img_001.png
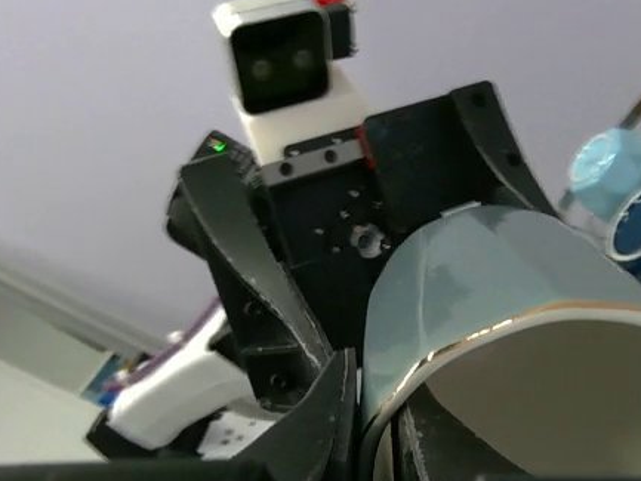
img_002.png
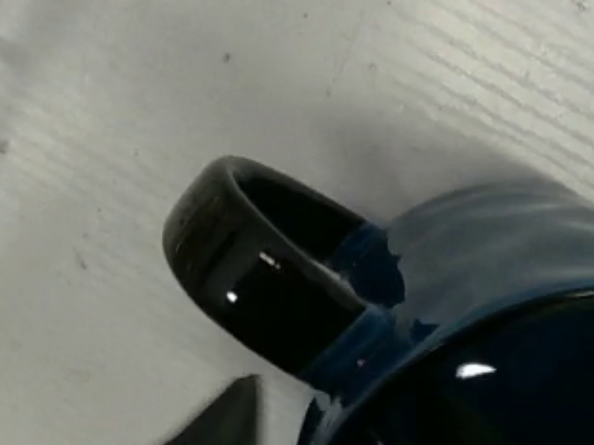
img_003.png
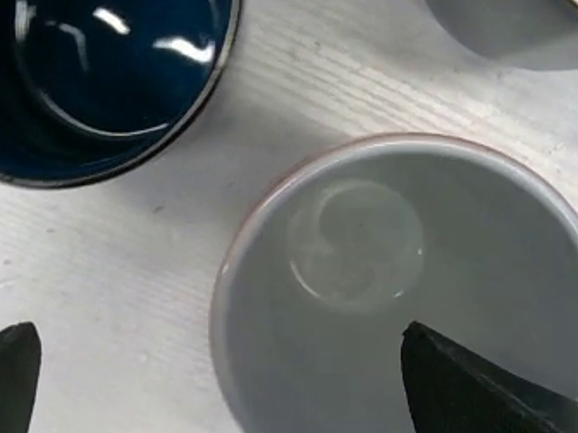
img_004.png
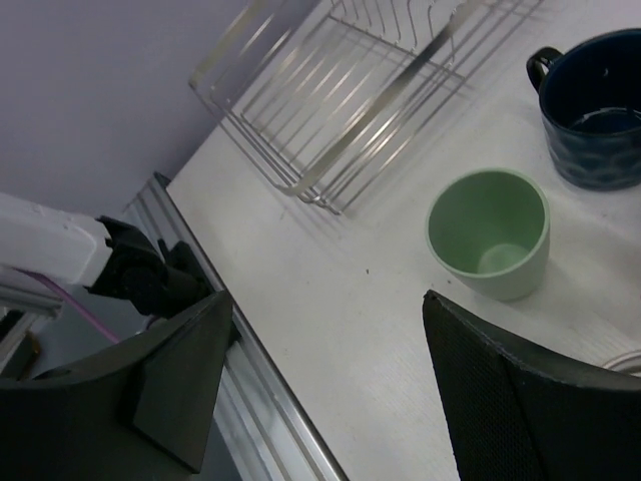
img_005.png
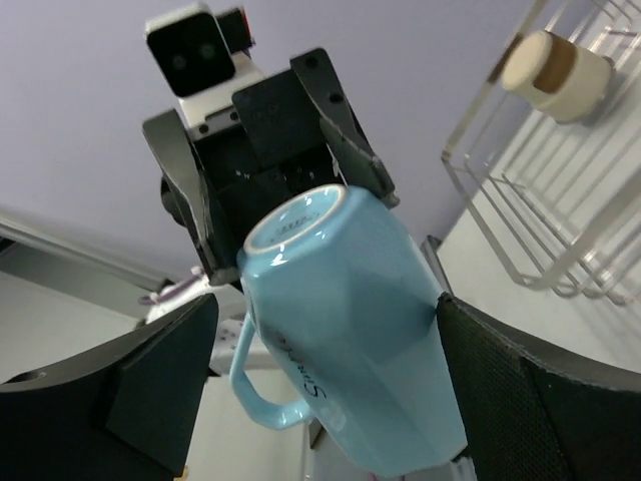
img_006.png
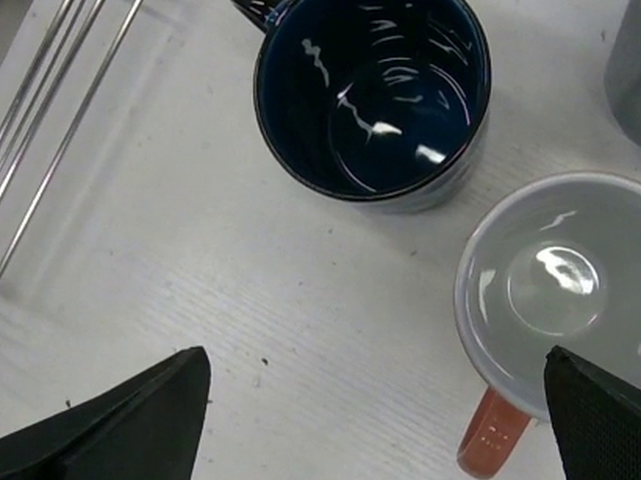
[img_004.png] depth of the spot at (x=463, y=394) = 4 in
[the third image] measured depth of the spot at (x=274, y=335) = 7 in
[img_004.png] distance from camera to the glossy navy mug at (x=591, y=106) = 13 in
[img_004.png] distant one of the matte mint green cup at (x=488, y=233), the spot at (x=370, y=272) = The spot at (x=370, y=272)
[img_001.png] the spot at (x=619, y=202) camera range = 18 in
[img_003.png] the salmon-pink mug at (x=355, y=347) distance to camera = 9 in
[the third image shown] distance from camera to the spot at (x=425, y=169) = 6 in
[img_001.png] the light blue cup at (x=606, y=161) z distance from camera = 18 in
